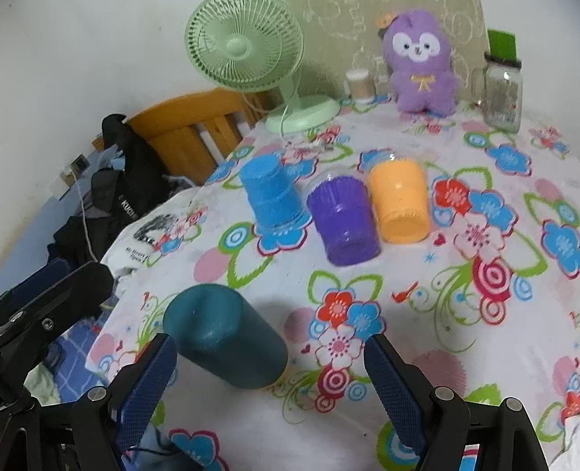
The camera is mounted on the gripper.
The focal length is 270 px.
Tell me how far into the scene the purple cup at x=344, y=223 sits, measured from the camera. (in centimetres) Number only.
25.5
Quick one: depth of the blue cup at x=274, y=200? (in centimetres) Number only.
32.7
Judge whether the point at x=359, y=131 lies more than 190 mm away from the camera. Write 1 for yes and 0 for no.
1
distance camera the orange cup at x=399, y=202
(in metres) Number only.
0.249
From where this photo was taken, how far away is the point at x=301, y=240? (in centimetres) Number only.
33.0
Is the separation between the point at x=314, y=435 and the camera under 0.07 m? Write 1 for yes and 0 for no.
0
